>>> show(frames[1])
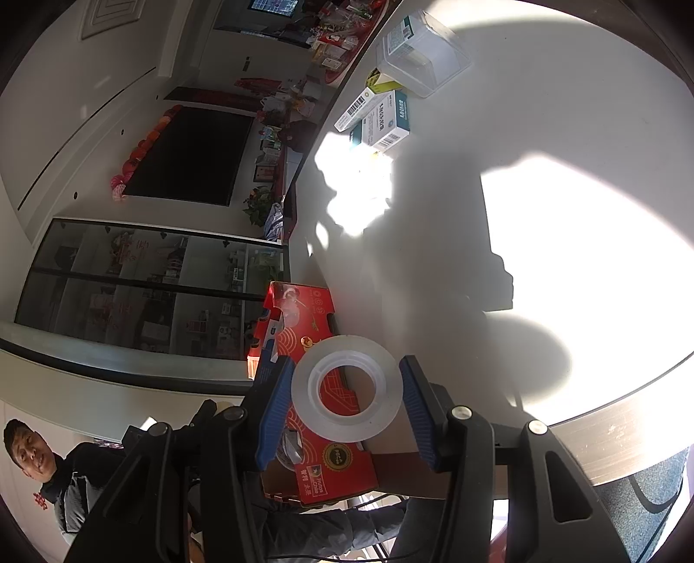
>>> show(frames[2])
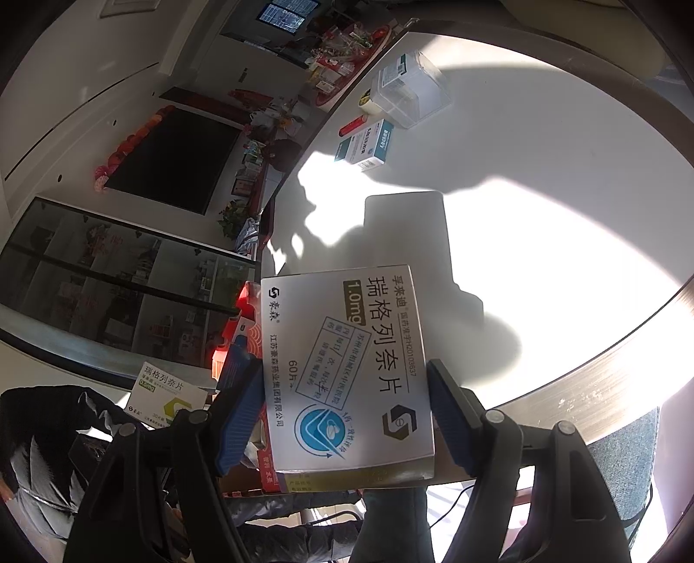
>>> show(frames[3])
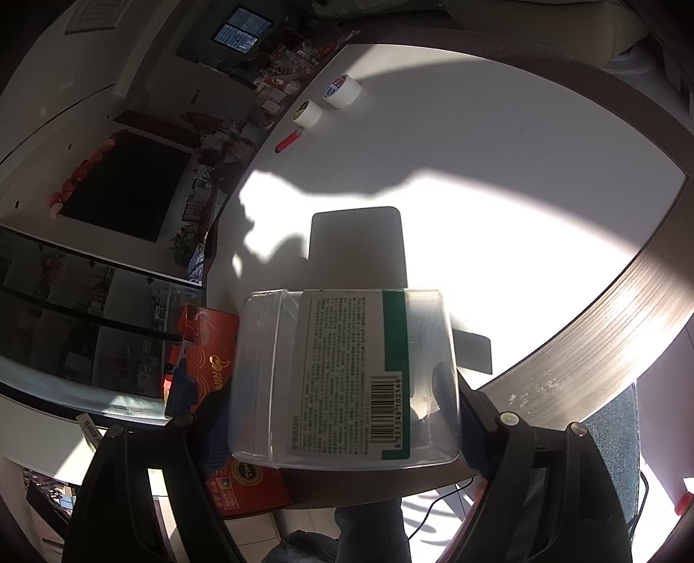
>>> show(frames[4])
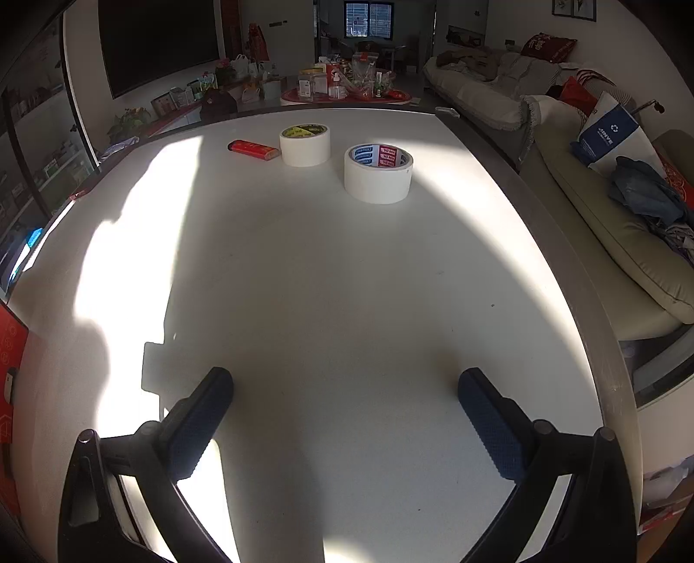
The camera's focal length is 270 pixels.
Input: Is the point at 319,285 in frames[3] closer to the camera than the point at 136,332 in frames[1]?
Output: yes
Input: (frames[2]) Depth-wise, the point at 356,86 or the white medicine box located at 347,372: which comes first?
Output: the white medicine box located at 347,372
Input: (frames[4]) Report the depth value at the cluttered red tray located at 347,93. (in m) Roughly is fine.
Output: 1.1 metres
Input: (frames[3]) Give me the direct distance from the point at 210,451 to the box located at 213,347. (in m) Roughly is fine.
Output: 0.3 metres
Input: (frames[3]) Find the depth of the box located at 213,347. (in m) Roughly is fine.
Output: 0.3 metres
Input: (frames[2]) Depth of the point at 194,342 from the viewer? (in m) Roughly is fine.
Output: 1.4 metres
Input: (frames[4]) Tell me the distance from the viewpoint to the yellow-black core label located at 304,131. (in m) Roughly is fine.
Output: 0.2 metres
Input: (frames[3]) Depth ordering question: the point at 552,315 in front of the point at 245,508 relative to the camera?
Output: yes
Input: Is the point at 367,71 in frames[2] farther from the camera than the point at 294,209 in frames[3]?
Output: yes
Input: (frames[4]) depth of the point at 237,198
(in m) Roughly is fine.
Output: 0.2 metres
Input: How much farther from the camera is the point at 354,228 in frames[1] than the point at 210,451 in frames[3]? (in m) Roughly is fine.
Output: 0.3 metres
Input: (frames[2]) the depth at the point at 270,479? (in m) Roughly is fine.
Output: 0.2 metres
